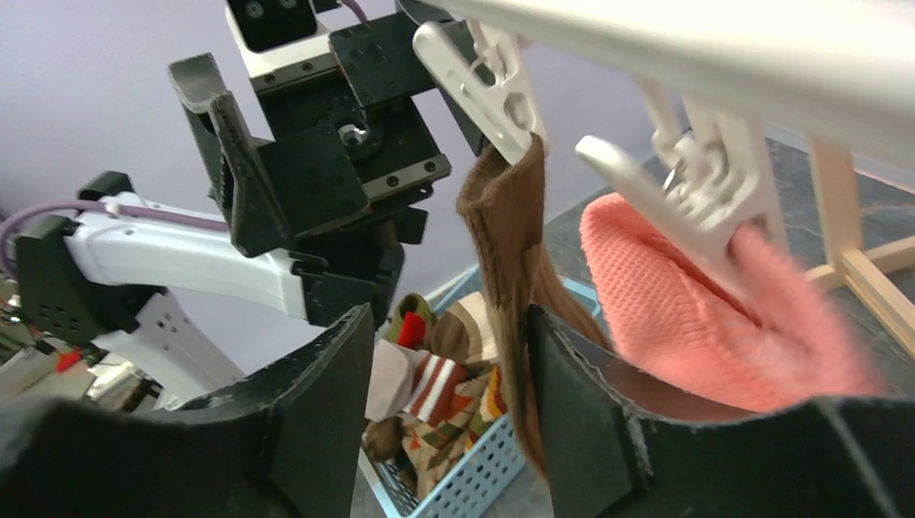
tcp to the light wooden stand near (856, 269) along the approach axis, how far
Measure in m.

Roughly 0.160 m.

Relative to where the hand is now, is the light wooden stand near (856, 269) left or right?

Right.

